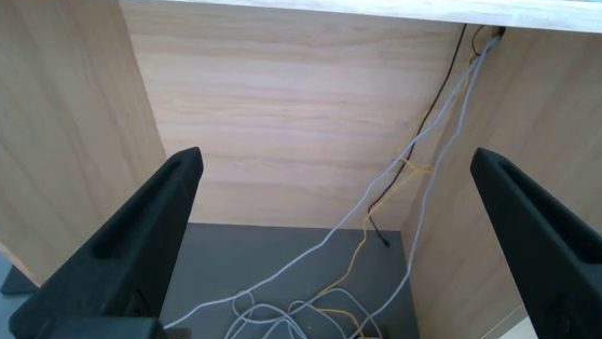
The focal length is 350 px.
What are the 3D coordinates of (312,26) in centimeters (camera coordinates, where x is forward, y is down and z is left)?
(76.2, -29.3, -2.4)

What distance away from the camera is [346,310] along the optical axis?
1.060 metres

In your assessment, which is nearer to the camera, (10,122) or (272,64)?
(10,122)

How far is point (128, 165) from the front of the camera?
0.813m

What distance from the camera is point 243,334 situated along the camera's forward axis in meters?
1.013

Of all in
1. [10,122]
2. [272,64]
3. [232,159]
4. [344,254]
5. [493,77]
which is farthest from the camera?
[344,254]

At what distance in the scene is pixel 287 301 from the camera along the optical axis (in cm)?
107.2

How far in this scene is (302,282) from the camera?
1108mm

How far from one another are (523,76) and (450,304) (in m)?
0.536

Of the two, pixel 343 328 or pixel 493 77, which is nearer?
pixel 493 77

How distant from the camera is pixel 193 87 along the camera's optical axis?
869 millimetres

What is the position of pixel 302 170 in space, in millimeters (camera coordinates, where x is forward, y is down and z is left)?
(1050, 5, -6)

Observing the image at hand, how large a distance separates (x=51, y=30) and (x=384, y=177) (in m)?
0.821

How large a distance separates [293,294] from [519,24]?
3.241 ft

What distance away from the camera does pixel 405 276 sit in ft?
3.704

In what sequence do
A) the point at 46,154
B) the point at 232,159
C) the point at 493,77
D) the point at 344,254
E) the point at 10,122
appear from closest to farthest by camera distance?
the point at 10,122 < the point at 46,154 < the point at 493,77 < the point at 232,159 < the point at 344,254

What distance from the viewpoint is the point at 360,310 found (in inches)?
41.76

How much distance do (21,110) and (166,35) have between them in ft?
1.157

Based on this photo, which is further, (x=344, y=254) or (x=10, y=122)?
(x=344, y=254)

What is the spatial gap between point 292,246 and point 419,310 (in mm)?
423

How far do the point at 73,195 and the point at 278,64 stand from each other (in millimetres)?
473

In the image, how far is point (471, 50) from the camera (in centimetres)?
75.8

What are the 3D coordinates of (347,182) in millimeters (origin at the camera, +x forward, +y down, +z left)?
(1083, 44, -140)
